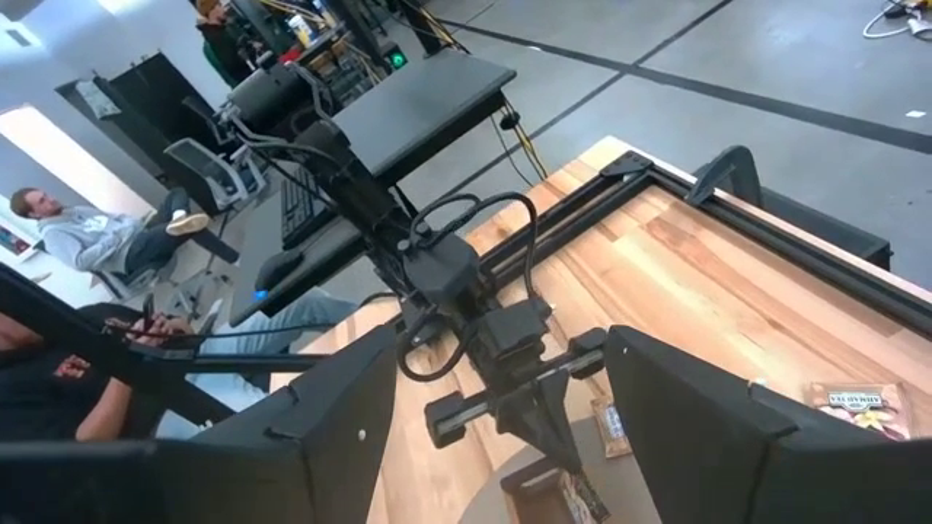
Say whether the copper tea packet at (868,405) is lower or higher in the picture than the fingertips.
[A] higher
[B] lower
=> [B] lower
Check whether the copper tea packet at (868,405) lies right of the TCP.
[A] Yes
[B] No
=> [A] Yes
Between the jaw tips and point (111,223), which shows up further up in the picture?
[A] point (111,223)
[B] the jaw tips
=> [A] point (111,223)
